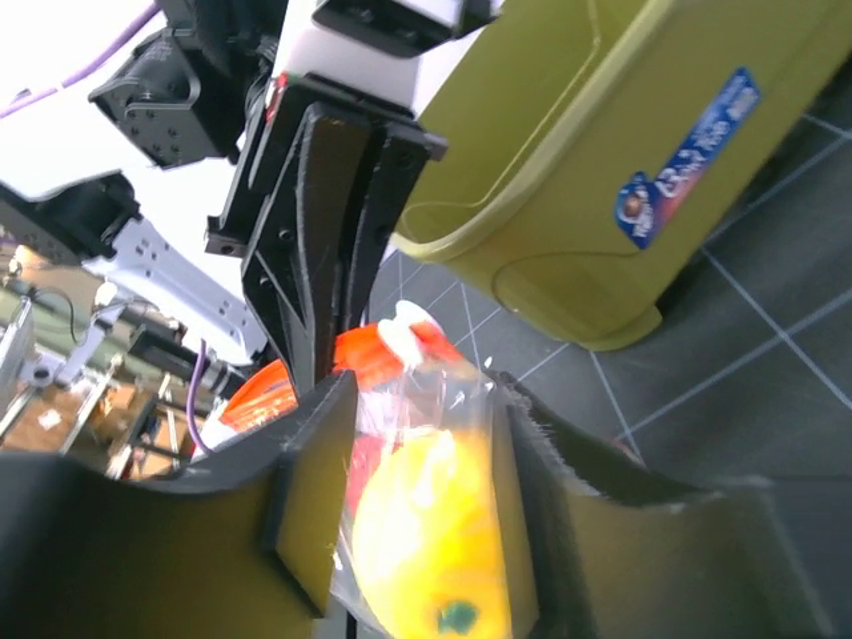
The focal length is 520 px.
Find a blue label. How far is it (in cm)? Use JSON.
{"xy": [648, 203], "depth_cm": 31.4}
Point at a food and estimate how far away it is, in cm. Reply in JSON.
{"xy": [427, 553], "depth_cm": 14.2}
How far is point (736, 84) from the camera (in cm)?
30.8
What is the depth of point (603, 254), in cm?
31.9
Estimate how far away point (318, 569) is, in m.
0.102
